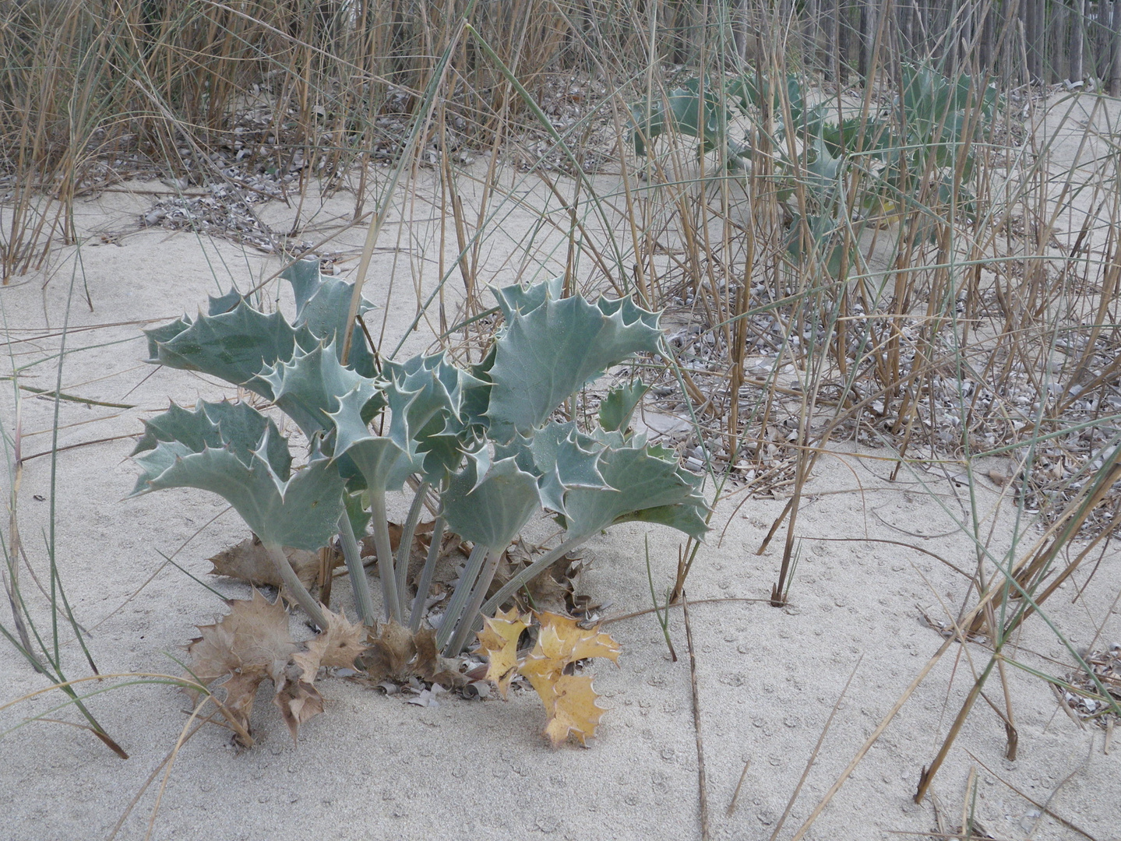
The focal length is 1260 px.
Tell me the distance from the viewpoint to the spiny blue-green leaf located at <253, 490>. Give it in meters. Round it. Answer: Seen from the camera, the spiny blue-green leaf located at <253, 490> lies at a depth of 0.65 m.
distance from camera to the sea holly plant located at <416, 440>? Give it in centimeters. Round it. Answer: In camera coordinates, the sea holly plant located at <416, 440> has a depth of 72 cm.
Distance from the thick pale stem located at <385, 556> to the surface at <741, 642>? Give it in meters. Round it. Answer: Taking depth into account, the surface at <741, 642> and the thick pale stem located at <385, 556> are 0.24 m apart.
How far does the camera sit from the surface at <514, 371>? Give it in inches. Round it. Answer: The camera is separated from the surface at <514, 371> by 28 in.
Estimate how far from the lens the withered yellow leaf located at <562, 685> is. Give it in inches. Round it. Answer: The withered yellow leaf located at <562, 685> has a depth from the camera of 28 in.
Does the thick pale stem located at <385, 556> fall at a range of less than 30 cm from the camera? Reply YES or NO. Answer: NO
